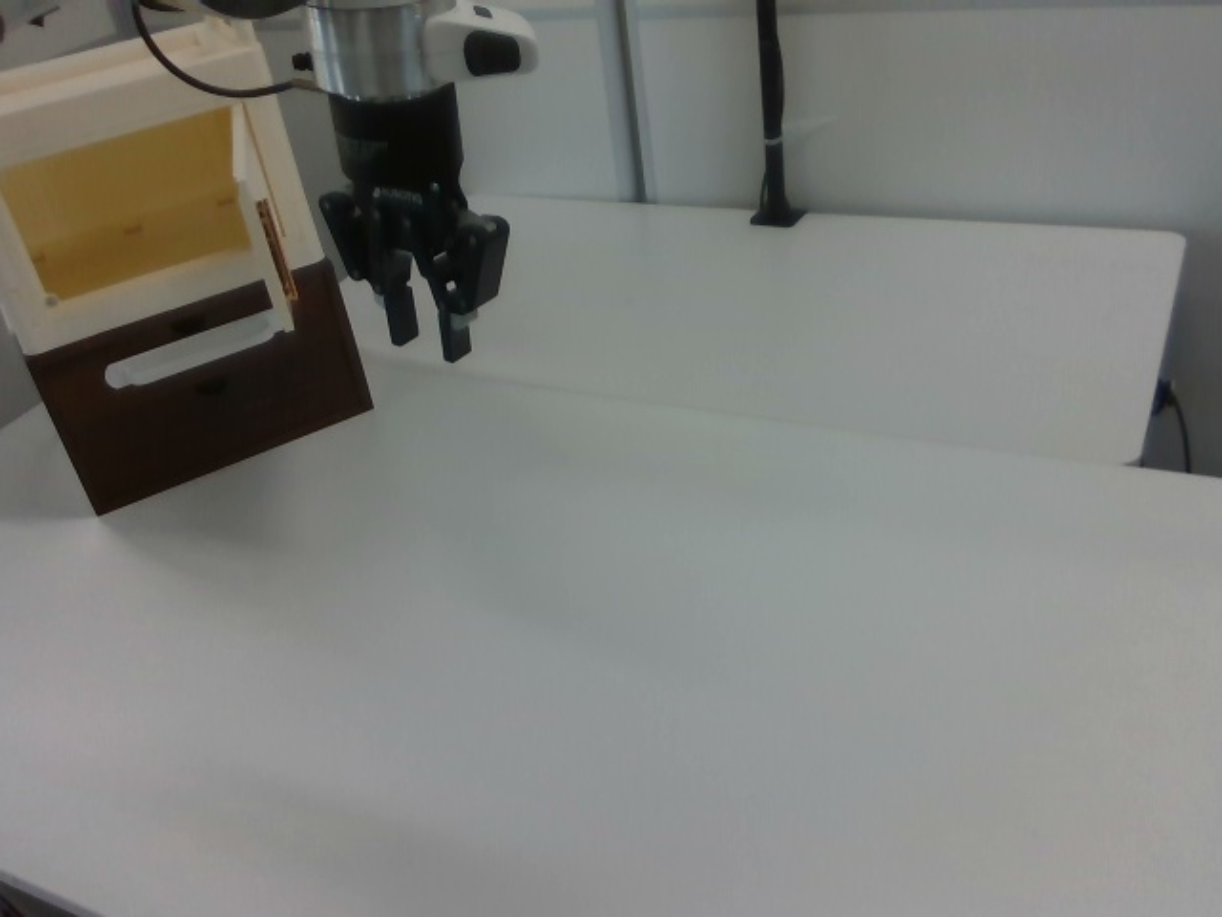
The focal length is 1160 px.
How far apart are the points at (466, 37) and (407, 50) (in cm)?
3.5
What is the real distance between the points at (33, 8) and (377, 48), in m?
0.177
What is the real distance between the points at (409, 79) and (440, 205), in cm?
8.0
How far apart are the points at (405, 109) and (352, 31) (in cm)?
5.3
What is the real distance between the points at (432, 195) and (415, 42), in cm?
9.3
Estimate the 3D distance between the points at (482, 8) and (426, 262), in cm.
15.5
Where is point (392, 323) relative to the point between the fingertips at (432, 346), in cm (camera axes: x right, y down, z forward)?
-2.6, -1.5, -0.6
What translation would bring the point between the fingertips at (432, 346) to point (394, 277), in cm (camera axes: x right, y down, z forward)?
-2.4, -4.5, -1.3
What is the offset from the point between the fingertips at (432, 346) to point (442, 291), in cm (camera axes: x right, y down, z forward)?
1.4, -3.1, -5.0
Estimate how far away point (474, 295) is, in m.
0.727
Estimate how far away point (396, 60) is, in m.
0.648
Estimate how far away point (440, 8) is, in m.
0.652
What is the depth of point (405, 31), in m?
0.642
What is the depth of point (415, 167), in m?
0.688
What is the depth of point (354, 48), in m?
0.644
